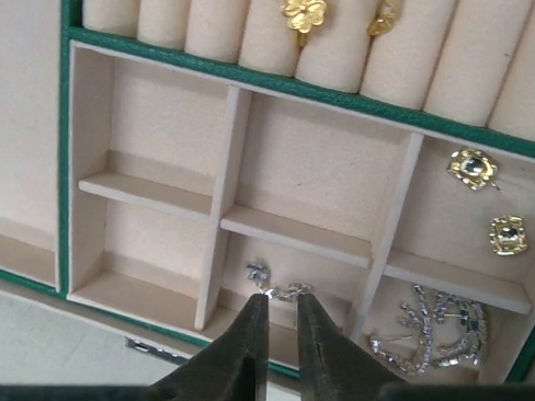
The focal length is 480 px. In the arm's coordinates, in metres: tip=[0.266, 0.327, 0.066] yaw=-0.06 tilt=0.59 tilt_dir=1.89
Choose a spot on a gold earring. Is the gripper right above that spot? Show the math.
Gold earring: pixel (474, 169)
Spot straight below the gripper: (291, 286)
Gap right in the picture ≈ 0.053 m
Gap up in the picture ≈ 0.043 m
Picture right, in the arm's axes = (cos(yaw), sin(yaw)) = (cos(-0.06), sin(-0.06)) = (0.998, -0.060)
Picture up, in the arm's axes = (-sin(yaw), cos(yaw)) = (0.060, 0.998)
Move = gap right × picture right + gap up × picture up = 0.053 × (0.998, -0.060) + 0.043 × (0.060, 0.998) = (0.055, 0.040) m
Goal = tip + move = (0.266, 0.327) + (0.055, 0.040) = (0.321, 0.367) m
Distance to move = √(0.055² + 0.040²) = 0.068 m
Lined up (within 0.02 m)? 0.068 ≥ 0.02, so no
